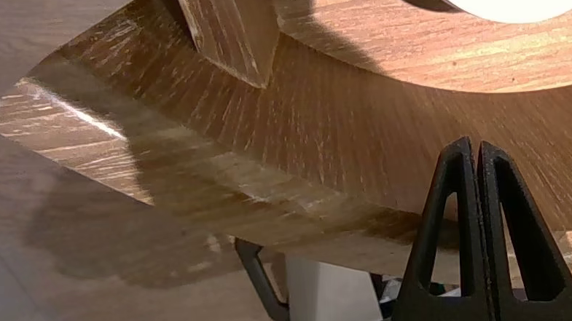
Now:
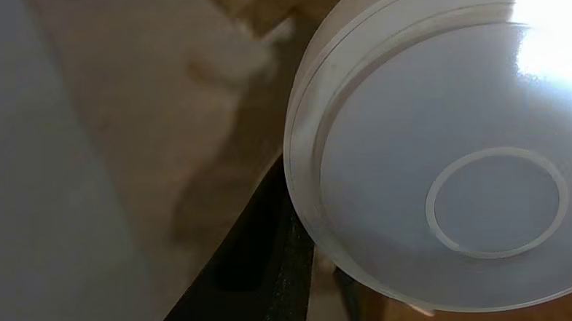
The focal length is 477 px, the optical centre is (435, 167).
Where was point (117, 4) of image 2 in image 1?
out of view
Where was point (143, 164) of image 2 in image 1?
out of view
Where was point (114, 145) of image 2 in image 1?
out of view
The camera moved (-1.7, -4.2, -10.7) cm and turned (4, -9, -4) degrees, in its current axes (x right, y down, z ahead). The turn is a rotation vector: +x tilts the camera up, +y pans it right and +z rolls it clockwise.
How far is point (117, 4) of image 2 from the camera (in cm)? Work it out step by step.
Same point in image 1: out of view, so can't triangulate
Depth by eye ≈ 72.1 cm
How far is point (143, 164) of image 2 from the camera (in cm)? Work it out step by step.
Same point in image 1: out of view, so can't triangulate
Depth by eye ≈ 84.4 cm
